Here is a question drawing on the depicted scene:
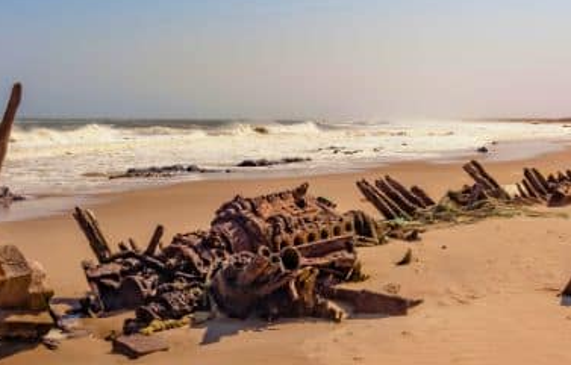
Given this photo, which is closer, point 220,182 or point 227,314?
point 227,314

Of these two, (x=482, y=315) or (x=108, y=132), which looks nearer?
(x=482, y=315)

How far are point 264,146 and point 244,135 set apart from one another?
1328 cm

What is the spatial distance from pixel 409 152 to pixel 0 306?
104 feet

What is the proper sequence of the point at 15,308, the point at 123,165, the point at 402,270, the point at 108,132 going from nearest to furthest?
the point at 15,308 < the point at 402,270 < the point at 123,165 < the point at 108,132

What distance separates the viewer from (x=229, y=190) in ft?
62.8

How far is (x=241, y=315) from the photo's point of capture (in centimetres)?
720

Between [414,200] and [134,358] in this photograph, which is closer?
[134,358]

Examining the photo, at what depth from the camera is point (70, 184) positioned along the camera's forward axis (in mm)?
21276

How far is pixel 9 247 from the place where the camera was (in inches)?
236

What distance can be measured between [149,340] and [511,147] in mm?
35332

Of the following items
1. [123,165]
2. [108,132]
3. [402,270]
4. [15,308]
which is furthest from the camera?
[108,132]

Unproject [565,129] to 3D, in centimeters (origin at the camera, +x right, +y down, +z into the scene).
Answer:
(2560, -479, 6821)

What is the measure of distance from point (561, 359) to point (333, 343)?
1.76 m

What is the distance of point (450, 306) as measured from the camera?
706 centimetres

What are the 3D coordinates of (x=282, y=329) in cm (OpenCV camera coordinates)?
(-3, 141, 677)

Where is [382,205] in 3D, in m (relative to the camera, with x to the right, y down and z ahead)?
(1.62, 0.39, 12.19)

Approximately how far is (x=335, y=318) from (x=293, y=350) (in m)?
1.06

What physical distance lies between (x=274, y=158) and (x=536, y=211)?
20.2 metres

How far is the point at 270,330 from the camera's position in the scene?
6.74 metres

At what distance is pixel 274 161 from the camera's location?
29778mm

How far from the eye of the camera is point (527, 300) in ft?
23.5

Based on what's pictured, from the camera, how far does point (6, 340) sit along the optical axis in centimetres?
628
